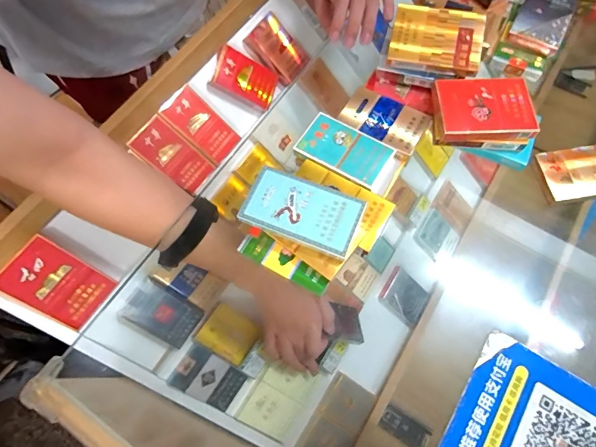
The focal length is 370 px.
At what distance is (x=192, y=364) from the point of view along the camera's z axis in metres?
0.48

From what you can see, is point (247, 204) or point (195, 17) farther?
point (195, 17)

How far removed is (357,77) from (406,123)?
0.29 meters

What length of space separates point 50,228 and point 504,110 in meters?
0.51

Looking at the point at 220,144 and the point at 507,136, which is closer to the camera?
the point at 507,136

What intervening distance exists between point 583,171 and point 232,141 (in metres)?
0.42

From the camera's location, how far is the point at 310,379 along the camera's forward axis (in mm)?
555

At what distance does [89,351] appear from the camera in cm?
44.3

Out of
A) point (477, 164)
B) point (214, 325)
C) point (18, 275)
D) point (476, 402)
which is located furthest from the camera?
point (477, 164)

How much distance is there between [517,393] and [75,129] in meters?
0.45

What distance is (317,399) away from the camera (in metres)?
0.56

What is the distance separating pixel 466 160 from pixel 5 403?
4.499 ft

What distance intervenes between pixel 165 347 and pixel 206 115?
0.31m

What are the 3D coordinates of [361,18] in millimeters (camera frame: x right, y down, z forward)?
(79, -252, 446)

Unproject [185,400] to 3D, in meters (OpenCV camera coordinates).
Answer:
(-0.144, 0.229, 0.483)

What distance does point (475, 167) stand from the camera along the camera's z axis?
71.4cm

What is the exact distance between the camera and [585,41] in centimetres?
98.0

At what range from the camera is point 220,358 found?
501 mm

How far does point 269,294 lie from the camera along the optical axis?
0.45 metres

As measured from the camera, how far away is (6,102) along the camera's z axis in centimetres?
30.0

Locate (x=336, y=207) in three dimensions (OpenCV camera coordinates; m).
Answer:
(0.034, -0.014, 0.317)

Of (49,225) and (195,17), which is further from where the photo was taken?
(195,17)

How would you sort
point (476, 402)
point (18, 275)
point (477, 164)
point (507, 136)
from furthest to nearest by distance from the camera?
point (477, 164), point (18, 275), point (507, 136), point (476, 402)
